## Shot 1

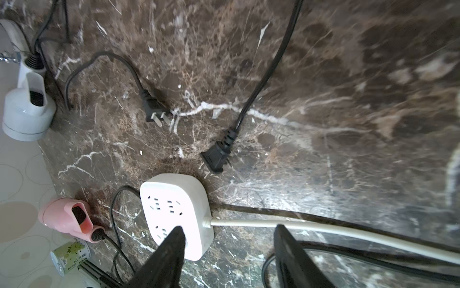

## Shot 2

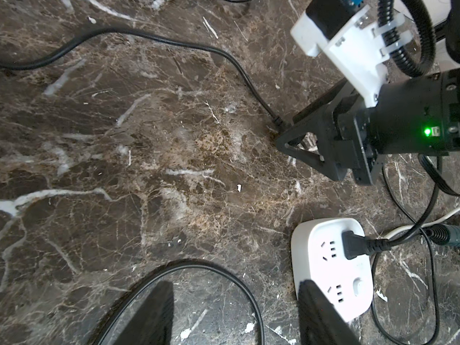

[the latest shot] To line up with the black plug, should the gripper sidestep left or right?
Right
